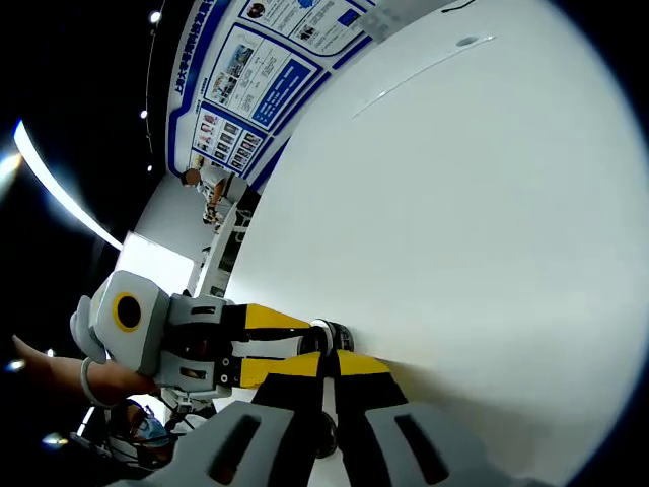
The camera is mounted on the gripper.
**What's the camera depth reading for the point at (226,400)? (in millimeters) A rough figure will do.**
278mm.

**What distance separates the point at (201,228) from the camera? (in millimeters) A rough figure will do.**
3702mm.

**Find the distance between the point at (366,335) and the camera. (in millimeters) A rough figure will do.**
131mm.

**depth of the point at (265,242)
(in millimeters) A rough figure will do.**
405mm.

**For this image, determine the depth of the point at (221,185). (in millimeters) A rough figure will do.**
1962mm.

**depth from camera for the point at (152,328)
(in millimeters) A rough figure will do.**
114mm.

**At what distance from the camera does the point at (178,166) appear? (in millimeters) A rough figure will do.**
3166mm.

